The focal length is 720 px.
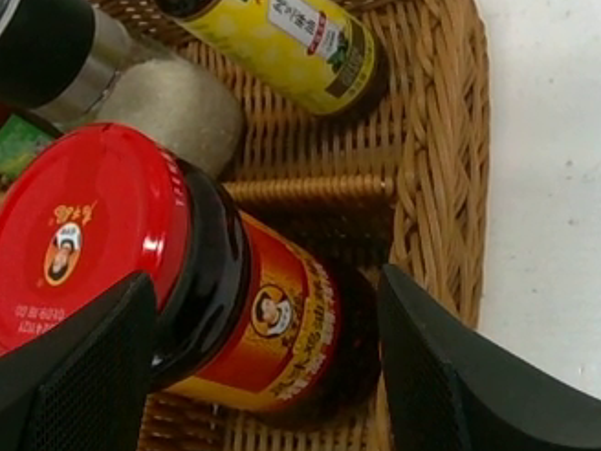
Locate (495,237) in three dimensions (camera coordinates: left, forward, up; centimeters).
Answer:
(-7.4, 27.4, -0.4)

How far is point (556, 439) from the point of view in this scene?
0.06m

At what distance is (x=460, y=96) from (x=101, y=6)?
0.21 meters

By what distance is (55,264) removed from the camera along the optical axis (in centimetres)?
17.6

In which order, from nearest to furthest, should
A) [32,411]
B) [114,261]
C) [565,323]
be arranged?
[32,411] < [114,261] < [565,323]

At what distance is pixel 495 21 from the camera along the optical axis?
306mm

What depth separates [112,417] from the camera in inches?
4.59

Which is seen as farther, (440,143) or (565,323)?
(565,323)

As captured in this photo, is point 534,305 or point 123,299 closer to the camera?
point 123,299

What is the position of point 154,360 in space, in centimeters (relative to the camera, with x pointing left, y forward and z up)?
(3.5, 17.2, -3.2)

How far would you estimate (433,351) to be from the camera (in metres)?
0.10

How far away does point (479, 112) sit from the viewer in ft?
0.91

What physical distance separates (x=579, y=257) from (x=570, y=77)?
0.07 metres

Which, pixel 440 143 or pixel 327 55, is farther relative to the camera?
pixel 327 55

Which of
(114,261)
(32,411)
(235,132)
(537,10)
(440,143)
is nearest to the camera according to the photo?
(32,411)

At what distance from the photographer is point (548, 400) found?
0.08m

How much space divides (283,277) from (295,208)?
5.6cm

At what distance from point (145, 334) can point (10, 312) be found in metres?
0.05

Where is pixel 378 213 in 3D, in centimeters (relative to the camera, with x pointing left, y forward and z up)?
(-2.7, 25.5, 0.4)

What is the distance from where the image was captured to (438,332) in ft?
0.35

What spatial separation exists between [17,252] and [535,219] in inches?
7.14

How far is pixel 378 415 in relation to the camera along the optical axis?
0.678 ft
